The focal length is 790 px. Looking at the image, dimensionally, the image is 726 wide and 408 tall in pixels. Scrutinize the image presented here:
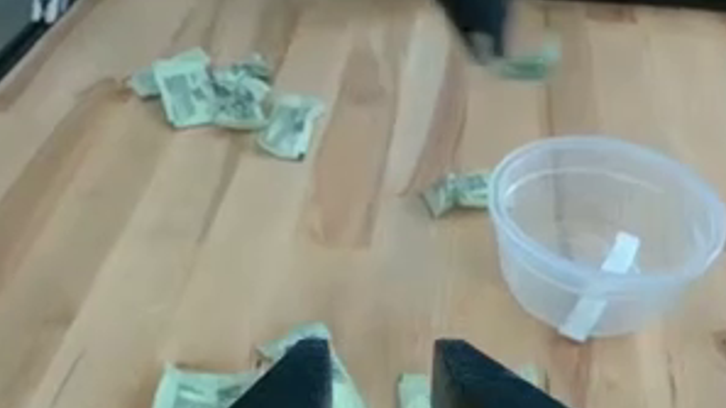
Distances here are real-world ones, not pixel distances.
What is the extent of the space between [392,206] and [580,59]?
0.223m

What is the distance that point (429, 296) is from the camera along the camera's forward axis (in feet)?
1.281

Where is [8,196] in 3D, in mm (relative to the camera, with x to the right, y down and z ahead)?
(-201, -4, 441)

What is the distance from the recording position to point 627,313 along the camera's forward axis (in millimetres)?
357

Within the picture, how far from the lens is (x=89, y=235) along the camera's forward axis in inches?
16.43

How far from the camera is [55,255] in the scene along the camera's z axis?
404 millimetres

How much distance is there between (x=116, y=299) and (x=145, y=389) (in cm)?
6.0

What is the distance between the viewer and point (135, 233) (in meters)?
0.421

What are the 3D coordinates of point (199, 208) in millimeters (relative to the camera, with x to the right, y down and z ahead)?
(-91, 3, 438)

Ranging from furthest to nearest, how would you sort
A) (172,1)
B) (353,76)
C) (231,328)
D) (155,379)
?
(172,1)
(353,76)
(231,328)
(155,379)

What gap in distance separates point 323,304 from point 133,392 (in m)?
0.099

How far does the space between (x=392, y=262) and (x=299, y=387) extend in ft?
1.058

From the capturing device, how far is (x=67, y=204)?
1.434ft

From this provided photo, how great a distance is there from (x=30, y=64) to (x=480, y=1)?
1.206 ft

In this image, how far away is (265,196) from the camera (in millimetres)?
450

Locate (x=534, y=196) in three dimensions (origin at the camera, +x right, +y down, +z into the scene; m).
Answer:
(0.086, -0.003, 0.407)

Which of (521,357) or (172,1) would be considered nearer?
(521,357)

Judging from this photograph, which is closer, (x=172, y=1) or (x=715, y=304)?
(x=715, y=304)

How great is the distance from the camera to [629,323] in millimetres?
366

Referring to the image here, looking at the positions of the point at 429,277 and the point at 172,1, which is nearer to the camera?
the point at 429,277

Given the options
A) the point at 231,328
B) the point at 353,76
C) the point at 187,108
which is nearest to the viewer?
the point at 231,328

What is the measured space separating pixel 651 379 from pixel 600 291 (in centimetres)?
5.3

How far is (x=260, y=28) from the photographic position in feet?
2.002
